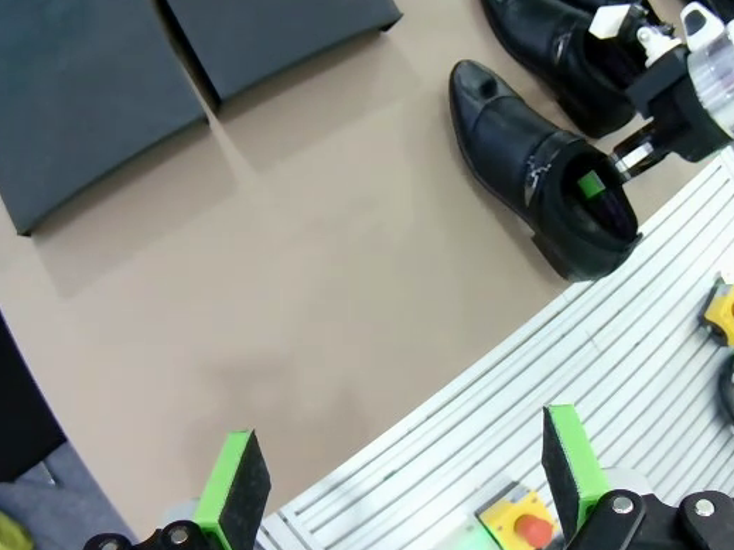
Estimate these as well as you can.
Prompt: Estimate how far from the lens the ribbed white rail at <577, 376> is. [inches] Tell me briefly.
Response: Its depth is about 26.7 inches.

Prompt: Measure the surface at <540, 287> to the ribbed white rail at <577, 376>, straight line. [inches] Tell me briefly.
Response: approx 8.6 inches

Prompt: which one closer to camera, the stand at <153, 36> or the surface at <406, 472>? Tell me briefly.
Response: The nearer one is the stand at <153, 36>.

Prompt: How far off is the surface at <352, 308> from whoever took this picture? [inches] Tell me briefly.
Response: I'd estimate 19.8 inches.

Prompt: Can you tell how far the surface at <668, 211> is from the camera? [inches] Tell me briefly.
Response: The depth is 29.6 inches.

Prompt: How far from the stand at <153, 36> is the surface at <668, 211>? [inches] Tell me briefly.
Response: About 31.1 inches.

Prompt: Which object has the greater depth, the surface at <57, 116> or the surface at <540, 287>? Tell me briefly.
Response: The surface at <540, 287> is deeper.

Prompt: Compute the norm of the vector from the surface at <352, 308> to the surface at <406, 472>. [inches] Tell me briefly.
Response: Just about 10.1 inches.

